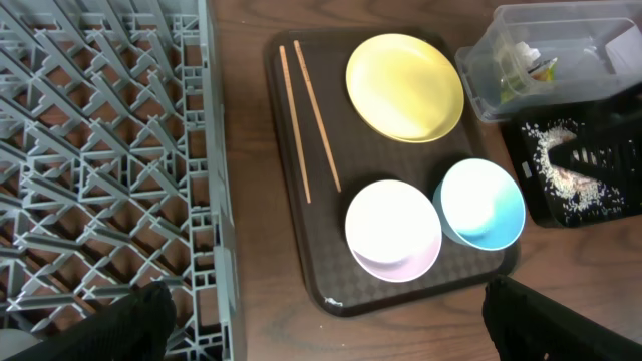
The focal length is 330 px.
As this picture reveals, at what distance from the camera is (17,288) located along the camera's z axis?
326 mm

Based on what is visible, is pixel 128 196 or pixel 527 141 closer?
pixel 128 196

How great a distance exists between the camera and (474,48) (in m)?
0.52

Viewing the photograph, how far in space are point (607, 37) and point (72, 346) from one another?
804mm

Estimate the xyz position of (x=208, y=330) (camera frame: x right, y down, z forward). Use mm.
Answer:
(-126, 162, 352)

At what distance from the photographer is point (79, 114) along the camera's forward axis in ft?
1.24

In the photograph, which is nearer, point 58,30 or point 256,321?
point 256,321

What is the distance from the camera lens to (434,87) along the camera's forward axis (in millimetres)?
507

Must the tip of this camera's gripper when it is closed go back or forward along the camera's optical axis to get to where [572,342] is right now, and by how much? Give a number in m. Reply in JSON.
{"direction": "back", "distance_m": 0.034}

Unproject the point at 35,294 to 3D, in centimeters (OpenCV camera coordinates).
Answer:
(-29.4, 11.5, 32.9)

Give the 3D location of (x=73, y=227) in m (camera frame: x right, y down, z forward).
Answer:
(-0.277, 0.051, 0.357)

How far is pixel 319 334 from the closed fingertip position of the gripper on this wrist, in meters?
0.32

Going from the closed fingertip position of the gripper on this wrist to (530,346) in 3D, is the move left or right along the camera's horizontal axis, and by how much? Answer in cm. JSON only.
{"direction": "right", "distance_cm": 5.0}

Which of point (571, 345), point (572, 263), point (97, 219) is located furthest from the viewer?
point (572, 263)

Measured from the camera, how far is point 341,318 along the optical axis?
1.265ft

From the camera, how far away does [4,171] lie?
1.166 ft

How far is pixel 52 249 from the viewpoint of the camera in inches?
12.85

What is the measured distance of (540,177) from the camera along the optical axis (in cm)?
46.1

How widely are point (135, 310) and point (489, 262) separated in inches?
18.20

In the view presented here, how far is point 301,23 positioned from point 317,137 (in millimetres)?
197

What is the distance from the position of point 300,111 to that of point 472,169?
0.25 meters

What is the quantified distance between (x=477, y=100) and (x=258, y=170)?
360 millimetres

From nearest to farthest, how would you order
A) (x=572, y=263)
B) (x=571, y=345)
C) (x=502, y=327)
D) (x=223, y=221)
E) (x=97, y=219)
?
(x=571, y=345)
(x=502, y=327)
(x=223, y=221)
(x=97, y=219)
(x=572, y=263)

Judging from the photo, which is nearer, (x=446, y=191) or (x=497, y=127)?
(x=446, y=191)

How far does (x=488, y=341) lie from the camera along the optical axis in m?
0.42

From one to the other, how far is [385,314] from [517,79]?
362 mm

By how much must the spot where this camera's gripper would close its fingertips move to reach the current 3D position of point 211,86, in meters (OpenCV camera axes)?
(-0.117, -0.133, 0.245)
